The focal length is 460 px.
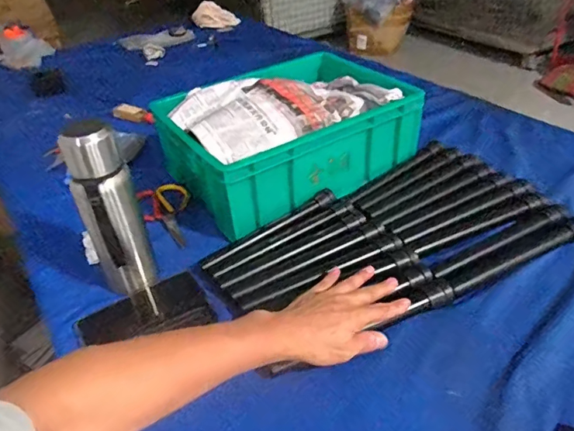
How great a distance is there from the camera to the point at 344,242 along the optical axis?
2.215 ft

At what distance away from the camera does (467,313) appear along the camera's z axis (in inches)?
22.86

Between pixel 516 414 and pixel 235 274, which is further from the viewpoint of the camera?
pixel 235 274

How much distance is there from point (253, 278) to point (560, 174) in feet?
1.900

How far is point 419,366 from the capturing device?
1.744ft

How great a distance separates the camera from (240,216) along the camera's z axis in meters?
0.693

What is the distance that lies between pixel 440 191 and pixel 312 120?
0.241m

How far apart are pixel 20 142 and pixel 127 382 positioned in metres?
1.060

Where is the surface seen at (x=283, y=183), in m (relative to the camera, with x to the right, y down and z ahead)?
(-0.005, -0.049, 0.707)

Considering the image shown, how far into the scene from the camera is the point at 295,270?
64.9 centimetres

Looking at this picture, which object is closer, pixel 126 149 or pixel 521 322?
pixel 521 322

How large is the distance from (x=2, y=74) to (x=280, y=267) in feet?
4.387

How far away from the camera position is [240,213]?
0.691m

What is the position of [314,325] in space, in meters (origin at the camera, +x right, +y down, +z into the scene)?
(0.029, 0.116, 0.494)

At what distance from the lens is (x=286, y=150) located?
67.5 cm

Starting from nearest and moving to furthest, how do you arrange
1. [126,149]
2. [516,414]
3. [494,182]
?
[516,414]
[494,182]
[126,149]

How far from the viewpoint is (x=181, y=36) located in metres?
1.564

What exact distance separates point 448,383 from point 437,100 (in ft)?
2.360

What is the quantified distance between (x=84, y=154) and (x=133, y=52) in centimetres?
108.4

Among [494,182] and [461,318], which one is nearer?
[461,318]

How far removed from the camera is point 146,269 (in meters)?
0.642

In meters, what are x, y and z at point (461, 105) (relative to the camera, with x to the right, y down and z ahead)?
(0.391, -0.247, 1.038)

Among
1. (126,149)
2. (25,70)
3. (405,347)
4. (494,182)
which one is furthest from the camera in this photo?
(25,70)
